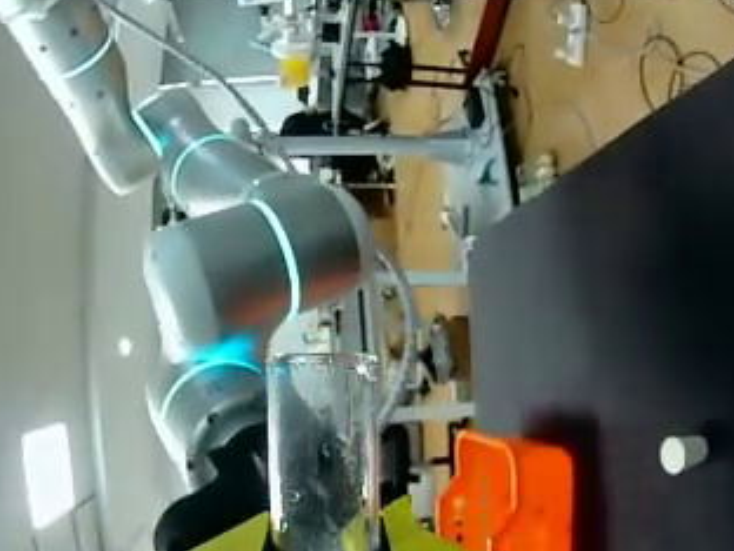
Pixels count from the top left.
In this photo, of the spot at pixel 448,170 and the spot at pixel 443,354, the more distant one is the spot at pixel 448,170.
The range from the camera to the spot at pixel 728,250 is 0.2 m.
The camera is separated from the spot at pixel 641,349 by 0.3 m.
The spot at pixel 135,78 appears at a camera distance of 4.6 m.
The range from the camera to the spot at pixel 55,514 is 2.5 m.
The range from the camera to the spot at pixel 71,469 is 2.9 m.
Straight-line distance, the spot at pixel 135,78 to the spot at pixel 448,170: 3.7 m.
